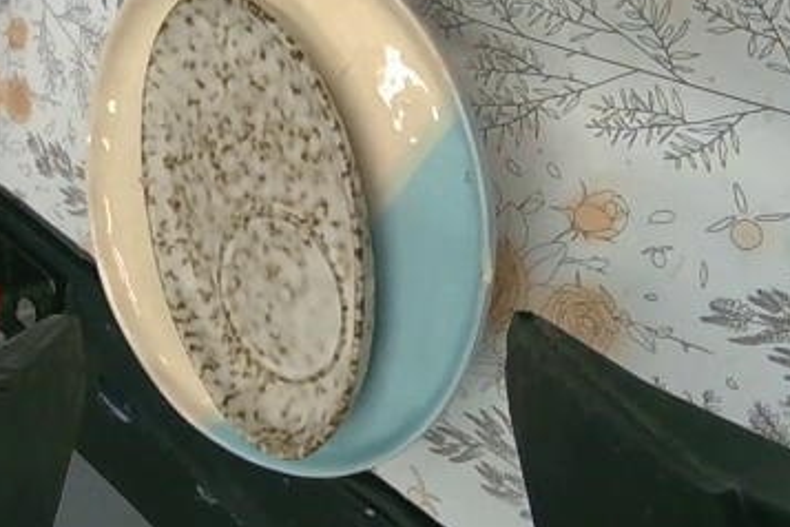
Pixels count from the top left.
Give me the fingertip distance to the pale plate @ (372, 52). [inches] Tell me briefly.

The pale plate @ (372, 52) is located 6.1 in from the end effector's fingertips.

